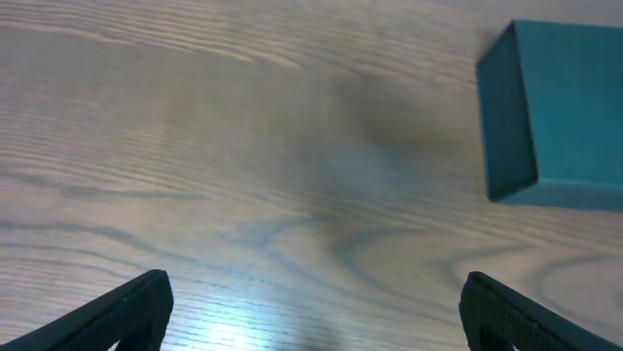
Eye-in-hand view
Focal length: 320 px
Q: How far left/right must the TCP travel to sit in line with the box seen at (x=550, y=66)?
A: 0.235 m to the right
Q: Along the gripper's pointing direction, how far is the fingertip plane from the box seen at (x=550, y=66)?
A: 0.257 m
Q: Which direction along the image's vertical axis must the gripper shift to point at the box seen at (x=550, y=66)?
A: up
